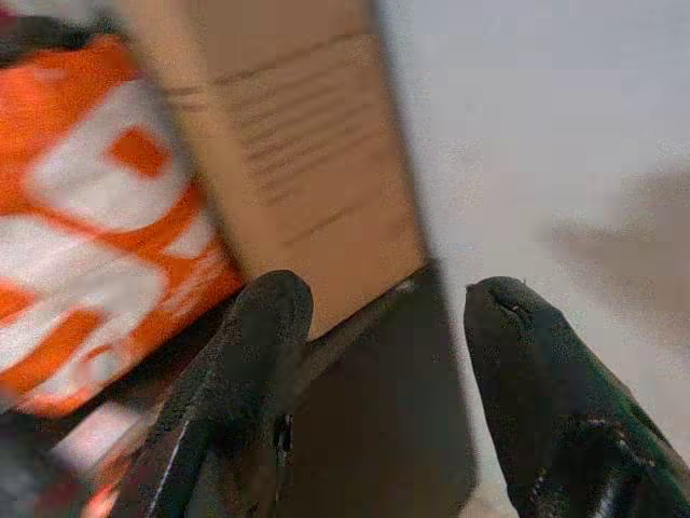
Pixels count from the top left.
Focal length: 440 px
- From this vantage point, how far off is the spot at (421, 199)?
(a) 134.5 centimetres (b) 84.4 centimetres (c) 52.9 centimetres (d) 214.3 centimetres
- (c) 52.9 centimetres
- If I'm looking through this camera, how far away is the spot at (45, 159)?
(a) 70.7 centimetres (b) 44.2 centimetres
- (b) 44.2 centimetres
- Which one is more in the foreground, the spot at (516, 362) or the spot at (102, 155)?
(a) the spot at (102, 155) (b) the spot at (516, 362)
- (b) the spot at (516, 362)
